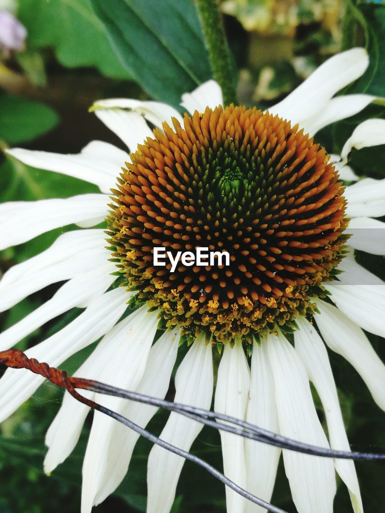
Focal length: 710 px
<question>How far does the drooping white petal near (139,412) lie from the point of view of this shot? No need to be exact. Reply in plain English.</question>
<answer>In camera coordinates, the drooping white petal near (139,412) has a depth of 113 mm.</answer>
